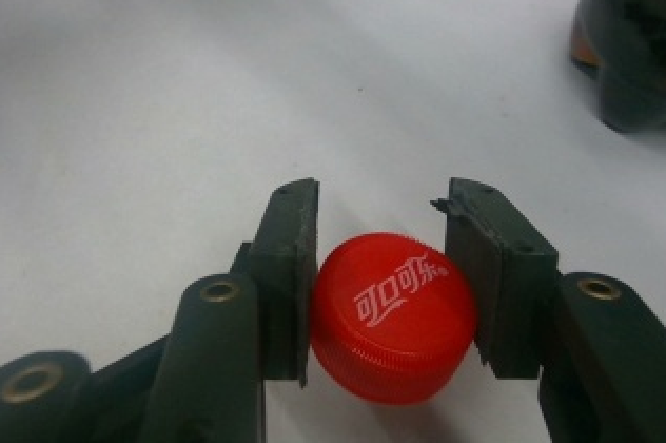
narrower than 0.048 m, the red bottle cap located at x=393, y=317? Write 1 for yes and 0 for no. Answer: 1
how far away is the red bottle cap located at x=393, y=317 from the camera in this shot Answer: approx. 7.6 cm
